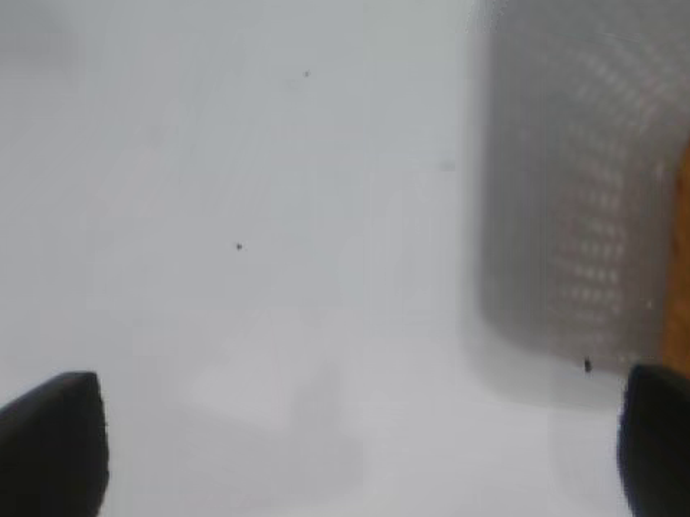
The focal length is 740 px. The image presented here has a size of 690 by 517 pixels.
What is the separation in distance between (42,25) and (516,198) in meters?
0.21

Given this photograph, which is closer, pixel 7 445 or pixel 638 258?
pixel 7 445

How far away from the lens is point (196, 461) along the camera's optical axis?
341 mm

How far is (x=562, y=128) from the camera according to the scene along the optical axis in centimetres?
31.6

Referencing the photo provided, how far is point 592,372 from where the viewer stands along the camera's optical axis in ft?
1.10

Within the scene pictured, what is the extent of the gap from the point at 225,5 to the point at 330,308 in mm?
134

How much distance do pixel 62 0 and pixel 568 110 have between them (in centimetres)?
21.1

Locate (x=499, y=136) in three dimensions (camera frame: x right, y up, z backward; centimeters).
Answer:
(6.6, 5.2, -31.6)

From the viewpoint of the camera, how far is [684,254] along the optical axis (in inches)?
11.20

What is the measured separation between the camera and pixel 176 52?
1.014ft

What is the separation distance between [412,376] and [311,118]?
0.12 metres

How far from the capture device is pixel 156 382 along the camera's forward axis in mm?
335

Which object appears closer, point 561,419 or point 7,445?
point 7,445

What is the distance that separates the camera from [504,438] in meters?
0.34

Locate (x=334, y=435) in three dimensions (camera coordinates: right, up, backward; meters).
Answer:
(-0.005, -0.081, -0.340)

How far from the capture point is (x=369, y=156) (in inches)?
12.49

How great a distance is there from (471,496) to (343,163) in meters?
0.17

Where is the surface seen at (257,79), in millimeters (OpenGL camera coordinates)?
(-36, 74, -311)

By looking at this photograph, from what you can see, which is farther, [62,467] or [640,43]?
[640,43]

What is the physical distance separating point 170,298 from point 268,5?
13.1cm

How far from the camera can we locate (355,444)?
1.117 feet
